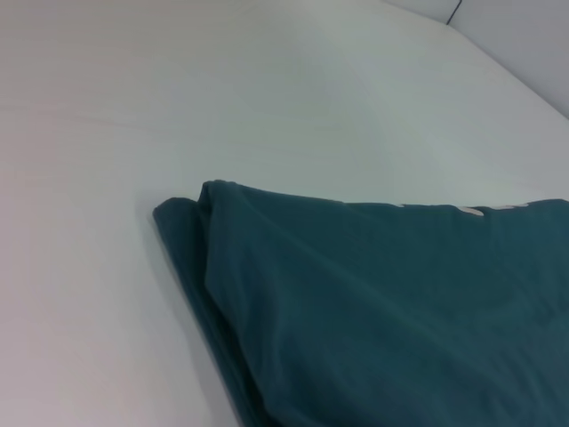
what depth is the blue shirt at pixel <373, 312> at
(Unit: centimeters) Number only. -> 32.2
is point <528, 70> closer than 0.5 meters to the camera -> no
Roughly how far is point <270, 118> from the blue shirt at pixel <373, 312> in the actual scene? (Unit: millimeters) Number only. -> 218
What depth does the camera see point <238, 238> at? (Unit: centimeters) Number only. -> 31.7
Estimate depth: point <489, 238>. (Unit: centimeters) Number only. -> 46.5
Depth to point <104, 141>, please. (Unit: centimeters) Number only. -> 34.8
